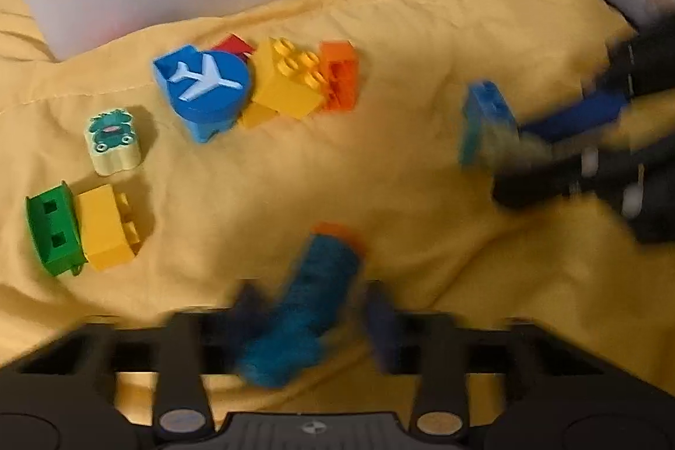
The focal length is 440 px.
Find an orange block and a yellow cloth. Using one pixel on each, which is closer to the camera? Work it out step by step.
Orange block: at (338, 71), depth ≈ 19.5 cm
Yellow cloth: at (369, 13), depth ≈ 25.0 cm
Comparison: 19.5 < 25.0
Closer: orange block
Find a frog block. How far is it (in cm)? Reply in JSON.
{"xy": [112, 142], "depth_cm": 18.1}
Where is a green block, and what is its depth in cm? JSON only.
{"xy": [50, 227], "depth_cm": 15.3}
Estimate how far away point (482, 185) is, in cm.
17.9
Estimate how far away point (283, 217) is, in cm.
17.0
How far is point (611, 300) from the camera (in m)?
0.147
